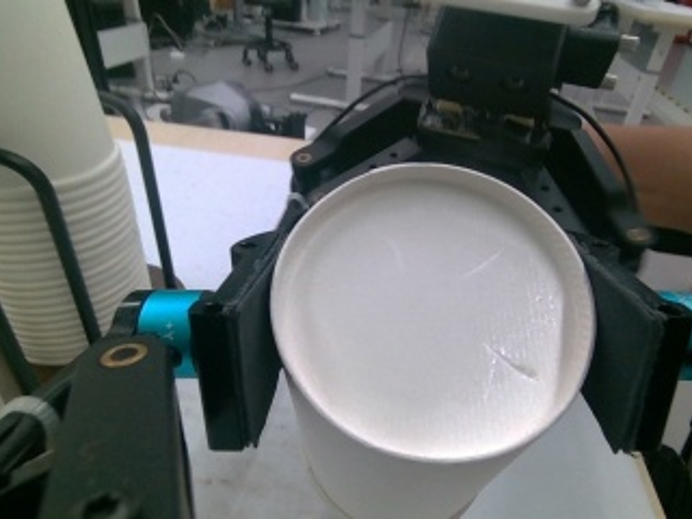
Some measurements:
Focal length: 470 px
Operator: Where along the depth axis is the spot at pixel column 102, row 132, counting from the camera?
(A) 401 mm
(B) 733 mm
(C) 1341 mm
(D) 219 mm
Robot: D
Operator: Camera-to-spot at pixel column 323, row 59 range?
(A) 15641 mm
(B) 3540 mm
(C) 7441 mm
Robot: B
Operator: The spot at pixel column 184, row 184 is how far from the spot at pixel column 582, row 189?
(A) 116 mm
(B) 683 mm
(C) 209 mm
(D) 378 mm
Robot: D
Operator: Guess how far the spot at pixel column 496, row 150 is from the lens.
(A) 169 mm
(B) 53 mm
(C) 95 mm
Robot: A
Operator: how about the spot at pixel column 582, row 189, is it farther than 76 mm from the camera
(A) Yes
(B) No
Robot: A
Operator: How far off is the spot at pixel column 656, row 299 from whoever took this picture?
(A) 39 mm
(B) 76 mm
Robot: B
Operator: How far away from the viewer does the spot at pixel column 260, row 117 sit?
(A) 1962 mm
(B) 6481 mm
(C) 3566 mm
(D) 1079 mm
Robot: A
